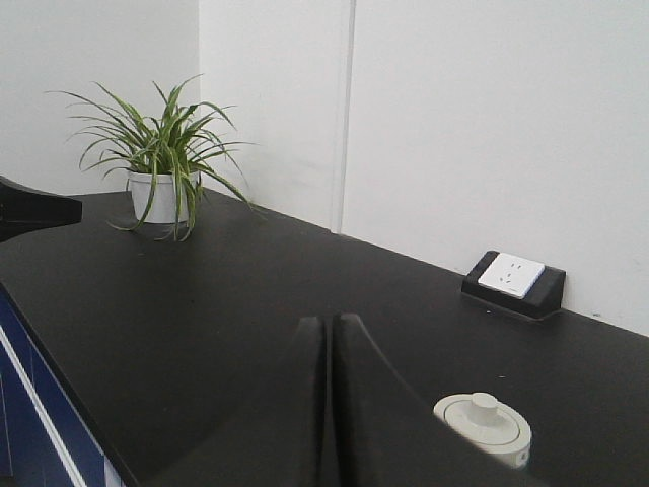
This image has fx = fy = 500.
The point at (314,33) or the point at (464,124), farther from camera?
the point at (314,33)
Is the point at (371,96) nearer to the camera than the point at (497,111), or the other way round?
the point at (497,111)
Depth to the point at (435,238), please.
1089 millimeters
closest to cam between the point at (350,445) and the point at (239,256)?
the point at (350,445)
